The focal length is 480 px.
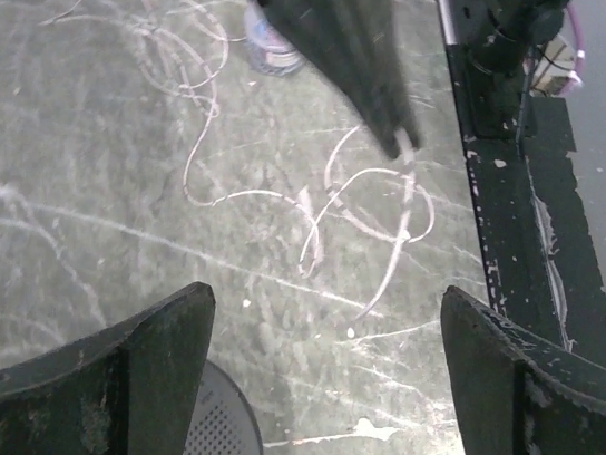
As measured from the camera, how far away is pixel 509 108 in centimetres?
49.0

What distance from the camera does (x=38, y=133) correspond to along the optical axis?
46.9cm

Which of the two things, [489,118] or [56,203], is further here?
[489,118]

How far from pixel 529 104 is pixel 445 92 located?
9.3 centimetres

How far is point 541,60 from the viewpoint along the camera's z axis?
506mm

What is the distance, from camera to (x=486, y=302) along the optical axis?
436mm

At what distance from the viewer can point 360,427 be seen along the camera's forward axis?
399 mm

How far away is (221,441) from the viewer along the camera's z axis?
0.331 metres

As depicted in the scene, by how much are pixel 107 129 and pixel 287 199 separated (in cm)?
18.3

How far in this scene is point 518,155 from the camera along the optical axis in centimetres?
48.0

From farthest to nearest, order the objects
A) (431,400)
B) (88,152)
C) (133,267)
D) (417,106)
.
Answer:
(417,106) → (88,152) → (133,267) → (431,400)

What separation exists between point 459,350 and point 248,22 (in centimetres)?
42.0

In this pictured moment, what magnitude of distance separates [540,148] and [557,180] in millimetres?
38

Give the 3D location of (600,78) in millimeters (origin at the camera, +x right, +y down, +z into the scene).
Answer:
(342, -171, 522)

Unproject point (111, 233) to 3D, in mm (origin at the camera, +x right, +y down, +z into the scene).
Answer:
(-168, 6, 442)

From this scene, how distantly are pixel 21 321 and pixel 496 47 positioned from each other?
0.501 m

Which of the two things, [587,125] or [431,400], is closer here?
[431,400]

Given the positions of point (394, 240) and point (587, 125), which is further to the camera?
point (587, 125)

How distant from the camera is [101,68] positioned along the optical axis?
495 millimetres

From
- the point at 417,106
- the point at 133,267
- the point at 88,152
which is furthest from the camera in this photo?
the point at 417,106

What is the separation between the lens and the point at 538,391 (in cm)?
7.1

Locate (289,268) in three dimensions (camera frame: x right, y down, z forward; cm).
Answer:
(-1.2, 3.7, 43.9)

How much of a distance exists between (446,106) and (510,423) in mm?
465
